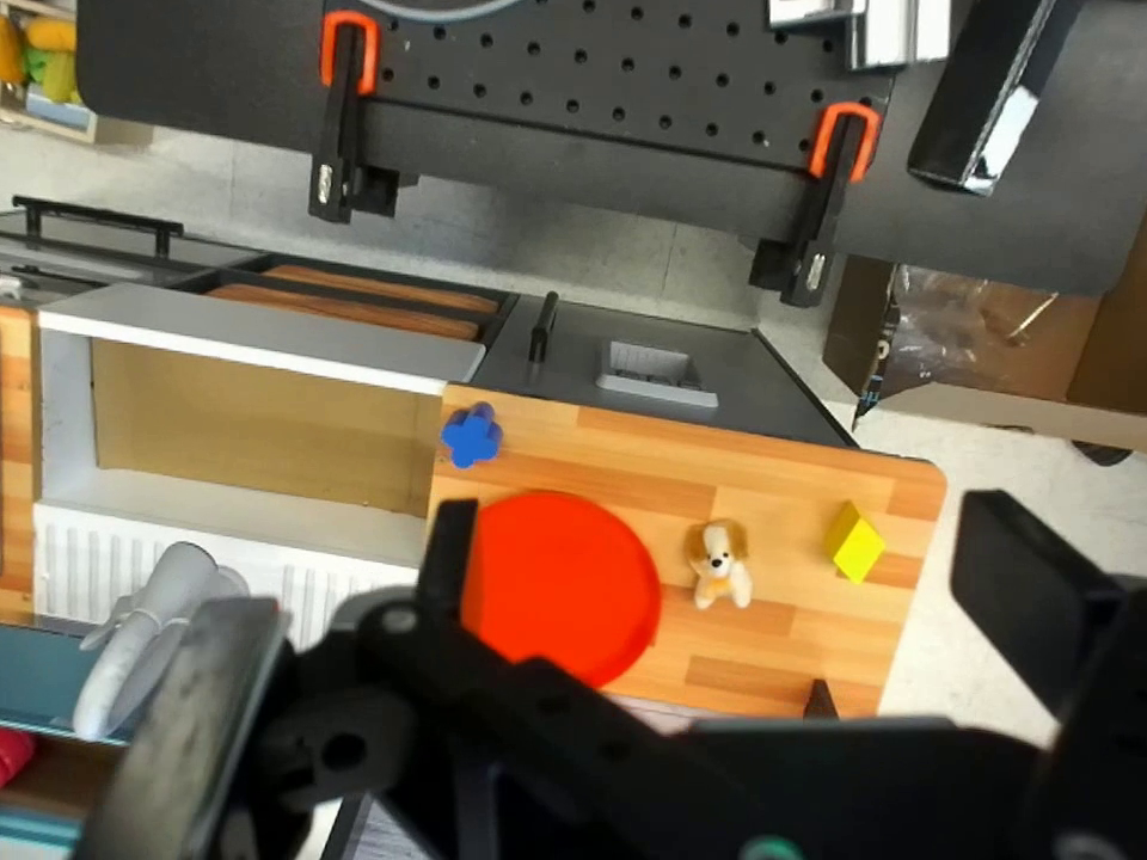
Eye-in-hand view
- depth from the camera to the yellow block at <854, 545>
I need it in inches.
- Approx. 25.5 in.
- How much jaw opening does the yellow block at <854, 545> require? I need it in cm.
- Approx. 4.2 cm.
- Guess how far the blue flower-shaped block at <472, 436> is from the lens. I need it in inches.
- Approx. 25.5 in.
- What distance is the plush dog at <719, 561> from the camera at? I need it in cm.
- Approx. 66.9 cm.
